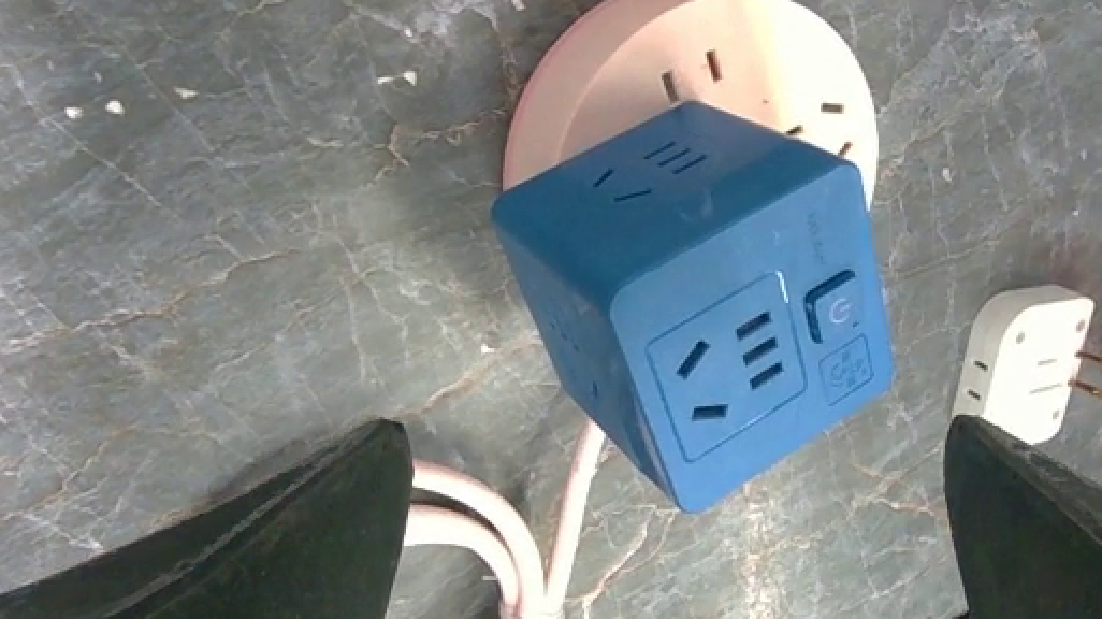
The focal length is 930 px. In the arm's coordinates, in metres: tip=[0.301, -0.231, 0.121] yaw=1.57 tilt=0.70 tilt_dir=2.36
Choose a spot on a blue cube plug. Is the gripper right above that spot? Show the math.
Blue cube plug: pixel (686, 239)
Where the gripper would land: (564, 344)
Error right in the image ~ 0.019 m
Error up in the image ~ 0.023 m
Image right, in the arm's axes = (cos(yaw), sin(yaw)) = (cos(1.57), sin(1.57)) = (0.001, 1.000)
Image up, in the arm's axes = (-sin(yaw), cos(yaw)) = (-1.000, 0.001)
Move = error right * image right + error up * image up = 0.019 * (0.001, 1.000) + 0.023 * (-1.000, 0.001) = (-0.023, 0.019) m
Goal = tip + move = (0.301, -0.231) + (-0.023, 0.019) = (0.278, -0.212) m
Distance to move = sqrt((-0.023)**2 + 0.019**2) = 0.030 m
Lined up (within 0.02 m)? 0.030 >= 0.02, so no
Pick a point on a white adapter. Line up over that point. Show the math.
White adapter: pixel (1027, 336)
Where the gripper would land: (564, 344)
Error right in the image ~ 0.214 m
Error up in the image ~ -0.070 m
Image right, in the arm's axes = (cos(yaw), sin(yaw)) = (cos(1.57), sin(1.57)) = (0.001, 1.000)
Image up, in the arm's axes = (-sin(yaw), cos(yaw)) = (-1.000, 0.001)
Move = error right * image right + error up * image up = 0.214 * (0.001, 1.000) + (-0.070) * (-1.000, 0.001) = (0.070, 0.214) m
Goal = tip + move = (0.301, -0.231) + (0.070, 0.214) = (0.371, -0.017) m
Distance to move = sqrt(0.070**2 + 0.214**2) = 0.225 m
Lined up already (within 0.02 m)? 0.225 >= 0.02, so no
